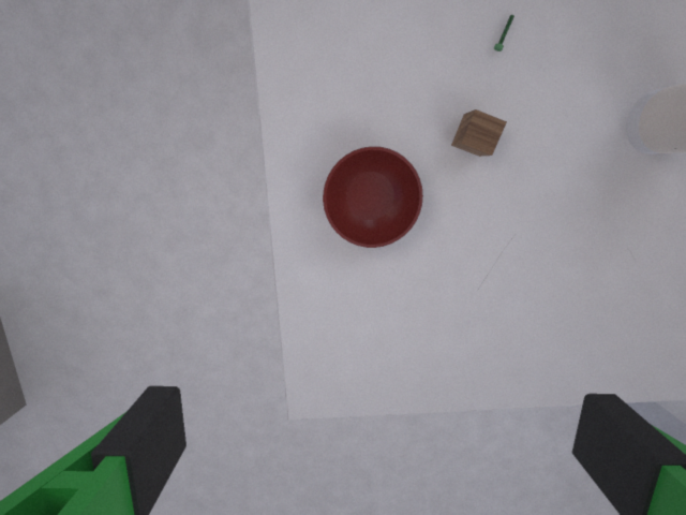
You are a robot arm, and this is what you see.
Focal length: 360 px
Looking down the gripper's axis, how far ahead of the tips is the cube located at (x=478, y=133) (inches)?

10.1 inches forward.

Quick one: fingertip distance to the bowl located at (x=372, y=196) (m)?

0.281 metres, roughly.

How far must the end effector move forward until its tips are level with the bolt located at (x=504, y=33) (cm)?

Estimated 28.3 centimetres.

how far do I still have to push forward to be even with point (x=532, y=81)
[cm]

I'd say 28.8 centimetres.

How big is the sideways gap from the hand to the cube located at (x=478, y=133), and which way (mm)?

Estimate: 108 millimetres to the right.

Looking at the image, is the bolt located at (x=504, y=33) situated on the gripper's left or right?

I'm going with right.

